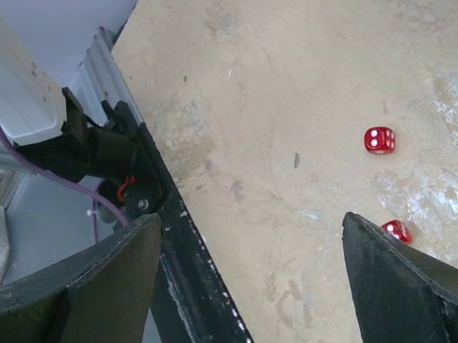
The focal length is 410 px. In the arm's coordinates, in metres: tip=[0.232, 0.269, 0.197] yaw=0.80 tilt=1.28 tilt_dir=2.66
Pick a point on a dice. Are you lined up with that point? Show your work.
Dice: pixel (379, 136)
Where the gripper would land if it went straight down: (434, 278)
Error right in the image ≈ -0.016 m
Error up in the image ≈ 0.101 m
Image right, in the arm's axes = (cos(yaw), sin(yaw)) = (cos(0.80), sin(0.80)) = (0.697, 0.717)
Image up, in the arm's axes = (-sin(yaw), cos(yaw)) = (-0.717, 0.697)
Move = error right · image right + error up · image up = -0.016 · (0.697, 0.717) + 0.101 · (-0.717, 0.697) = (-0.084, 0.059) m
New position = tip + move = (0.232, 0.269) + (-0.084, 0.059) = (0.148, 0.328) m
Length of the move = √((-0.084)² + 0.059²) = 0.103 m
Lined up (within 0.02 m)? 0.103 ≥ 0.02, so no
